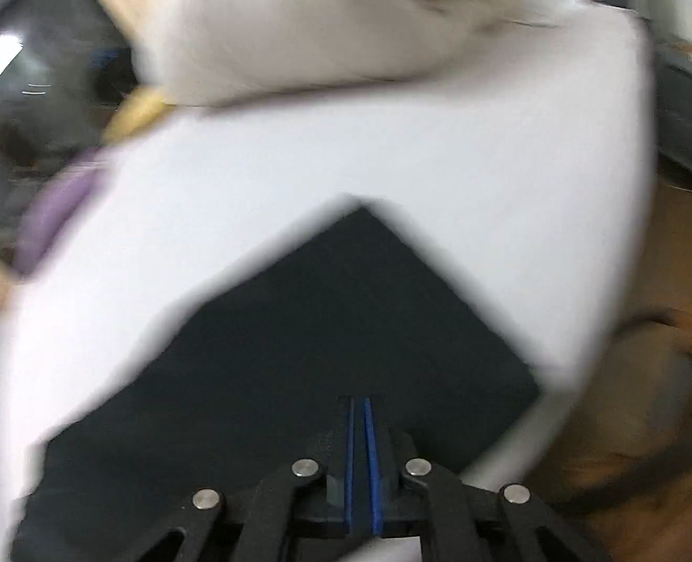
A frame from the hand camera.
Pixel (435, 115) is how far from pixel (107, 136)?
[1] 4025 mm [2] 2265 mm [3] 1274 mm
[3]
Tell me how much more distant pixel (107, 136) is than pixel (585, 314).
[1] 1186 mm [2] 773 mm
[2]
Find out if pixel (479, 505) is farther than 150 mm from the camera
[1] No [2] Yes
[1]
what is distance of pixel (435, 115) to the camera
[1] 534 mm [2] 304 mm
[2]
